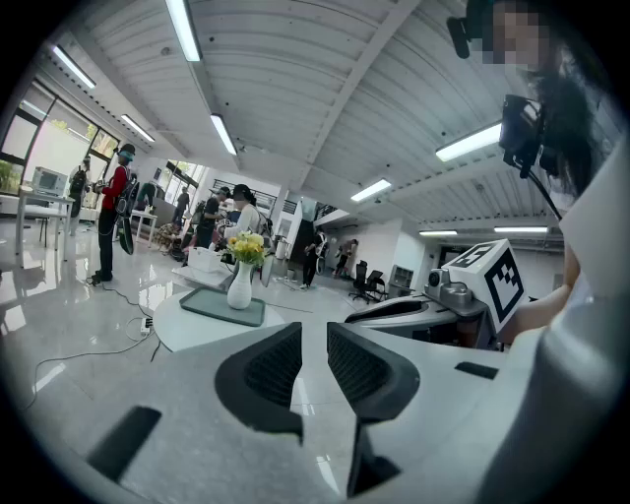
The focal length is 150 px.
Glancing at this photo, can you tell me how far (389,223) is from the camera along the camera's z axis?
15.005 ft

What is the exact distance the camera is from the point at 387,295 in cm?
409.9

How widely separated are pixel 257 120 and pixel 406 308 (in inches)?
122.53

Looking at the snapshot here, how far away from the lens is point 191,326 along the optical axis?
0.352 m

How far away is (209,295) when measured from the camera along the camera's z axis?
0.585 metres

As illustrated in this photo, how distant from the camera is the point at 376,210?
4.378 m

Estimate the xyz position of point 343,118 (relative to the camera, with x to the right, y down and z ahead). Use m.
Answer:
(0.390, -1.835, 1.637)

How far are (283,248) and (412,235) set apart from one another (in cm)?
492.5

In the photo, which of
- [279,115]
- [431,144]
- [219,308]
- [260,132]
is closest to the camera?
[219,308]

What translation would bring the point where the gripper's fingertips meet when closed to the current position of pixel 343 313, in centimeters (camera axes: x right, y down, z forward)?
(55.1, 119.4, 268.1)

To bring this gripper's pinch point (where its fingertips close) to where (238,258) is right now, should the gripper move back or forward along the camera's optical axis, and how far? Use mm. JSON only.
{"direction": "forward", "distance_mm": 466}

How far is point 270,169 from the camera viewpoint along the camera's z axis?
3732 millimetres

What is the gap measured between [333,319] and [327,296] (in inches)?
47.61

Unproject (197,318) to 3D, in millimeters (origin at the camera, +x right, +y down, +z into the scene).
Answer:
(-399, 231, 402)

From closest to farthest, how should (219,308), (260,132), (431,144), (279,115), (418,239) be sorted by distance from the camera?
(219,308) → (431,144) → (279,115) → (260,132) → (418,239)

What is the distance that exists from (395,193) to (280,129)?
107.97 inches

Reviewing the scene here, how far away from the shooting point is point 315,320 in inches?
87.51

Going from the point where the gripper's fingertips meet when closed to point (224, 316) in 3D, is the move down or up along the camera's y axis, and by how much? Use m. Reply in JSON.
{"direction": "down", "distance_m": 0.180}

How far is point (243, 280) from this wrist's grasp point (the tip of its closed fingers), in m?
0.554

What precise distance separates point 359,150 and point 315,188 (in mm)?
2213

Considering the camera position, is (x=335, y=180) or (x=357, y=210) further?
(x=357, y=210)

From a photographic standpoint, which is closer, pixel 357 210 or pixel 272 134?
pixel 272 134

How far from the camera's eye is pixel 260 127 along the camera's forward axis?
2.130 meters

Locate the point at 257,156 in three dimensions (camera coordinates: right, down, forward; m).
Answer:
(-1.394, -2.309, 3.121)

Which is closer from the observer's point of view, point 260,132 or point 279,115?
point 279,115

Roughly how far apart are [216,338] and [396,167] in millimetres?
3172

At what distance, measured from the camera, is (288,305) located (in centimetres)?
246.0
